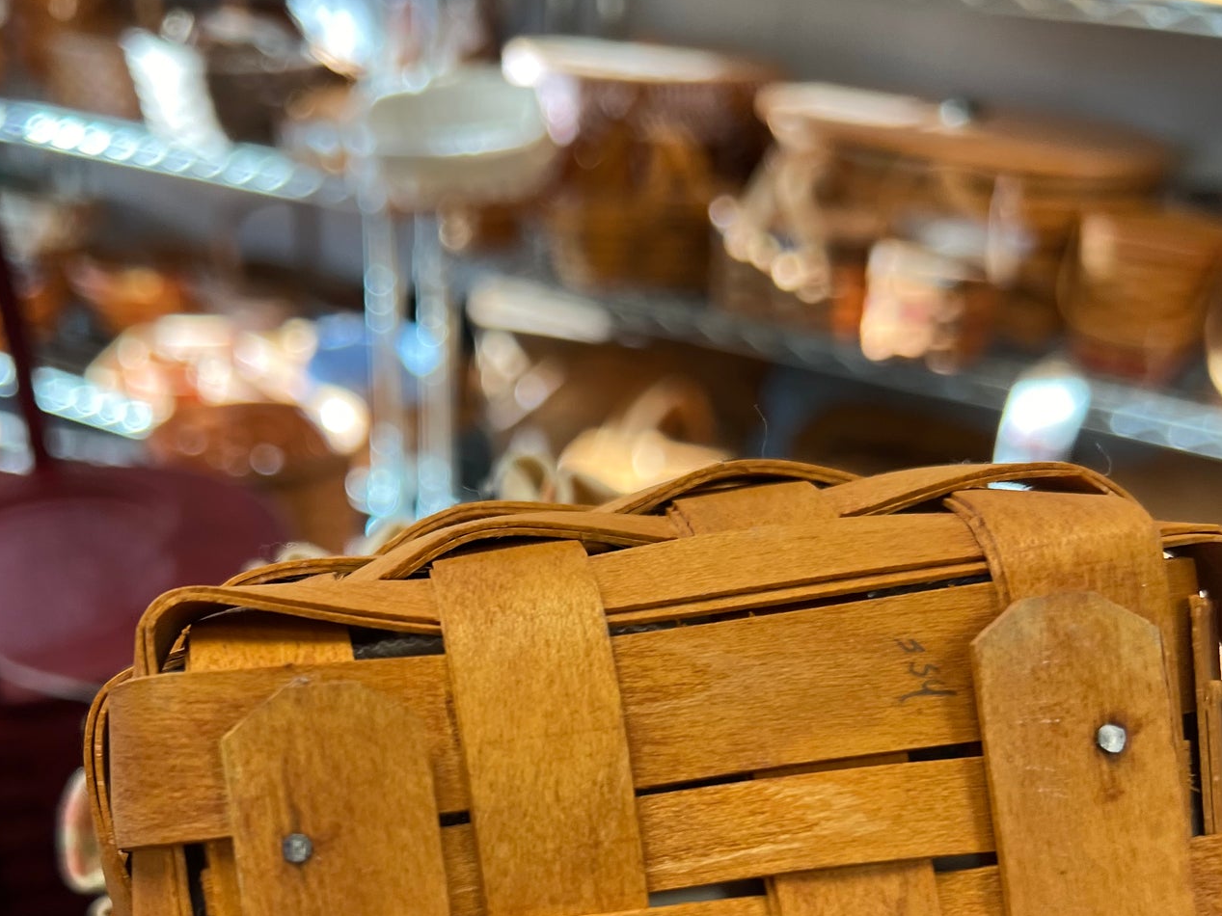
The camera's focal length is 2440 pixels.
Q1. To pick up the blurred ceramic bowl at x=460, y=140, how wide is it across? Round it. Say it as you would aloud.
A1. thirteen centimetres

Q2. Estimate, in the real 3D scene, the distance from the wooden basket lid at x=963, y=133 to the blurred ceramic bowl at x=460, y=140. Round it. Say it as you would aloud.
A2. forty-eight centimetres

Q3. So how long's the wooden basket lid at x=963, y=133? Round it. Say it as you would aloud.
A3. thirty-five centimetres

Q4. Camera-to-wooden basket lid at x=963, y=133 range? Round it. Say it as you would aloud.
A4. two hundred four centimetres

